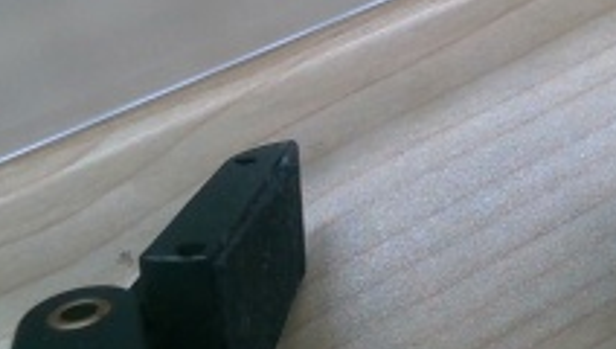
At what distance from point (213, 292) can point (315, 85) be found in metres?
0.091

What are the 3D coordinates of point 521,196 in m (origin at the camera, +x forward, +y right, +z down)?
(0.138, 0.048, 0.005)

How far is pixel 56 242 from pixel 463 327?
88 millimetres

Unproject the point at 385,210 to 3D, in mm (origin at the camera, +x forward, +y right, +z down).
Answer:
(141, 18, 8)

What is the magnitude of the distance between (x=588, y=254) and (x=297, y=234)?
0.220 feet

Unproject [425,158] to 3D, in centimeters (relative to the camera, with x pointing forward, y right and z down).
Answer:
(14.5, 2.8, -0.4)

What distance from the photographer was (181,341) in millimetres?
73

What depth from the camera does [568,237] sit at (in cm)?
13.2

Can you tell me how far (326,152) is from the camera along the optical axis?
0.486 ft

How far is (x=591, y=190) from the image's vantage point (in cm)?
13.5

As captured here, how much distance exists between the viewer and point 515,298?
130mm

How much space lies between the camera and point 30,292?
0.471 ft

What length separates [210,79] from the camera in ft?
0.522

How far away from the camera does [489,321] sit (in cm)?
12.9

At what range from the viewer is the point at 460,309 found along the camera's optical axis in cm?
13.1
